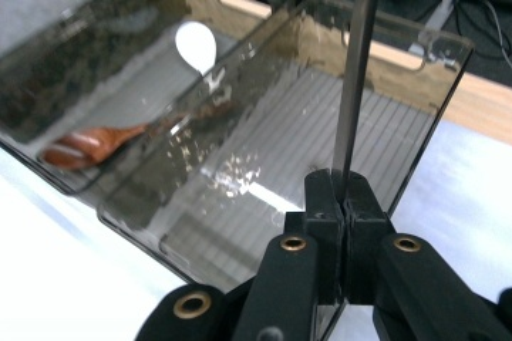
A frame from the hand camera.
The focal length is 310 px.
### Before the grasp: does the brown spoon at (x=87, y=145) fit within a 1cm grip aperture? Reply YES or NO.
NO

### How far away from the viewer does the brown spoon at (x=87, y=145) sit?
11.1in

